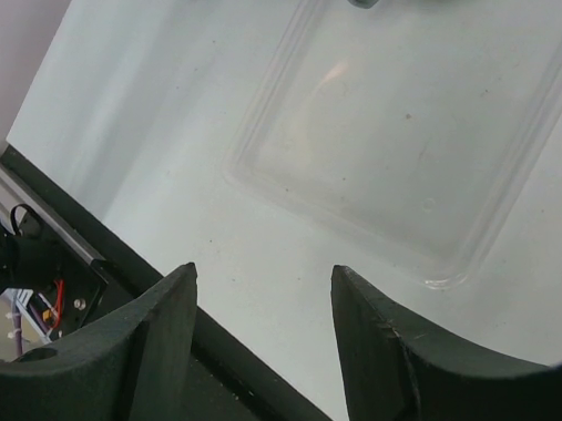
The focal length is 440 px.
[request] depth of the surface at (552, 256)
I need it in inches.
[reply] roughly 11.7 inches
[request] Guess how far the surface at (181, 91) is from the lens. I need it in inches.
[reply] roughly 19.9 inches
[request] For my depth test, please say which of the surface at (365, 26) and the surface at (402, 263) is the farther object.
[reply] the surface at (365, 26)
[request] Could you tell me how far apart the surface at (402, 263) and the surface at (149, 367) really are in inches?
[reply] roughly 11.3 inches
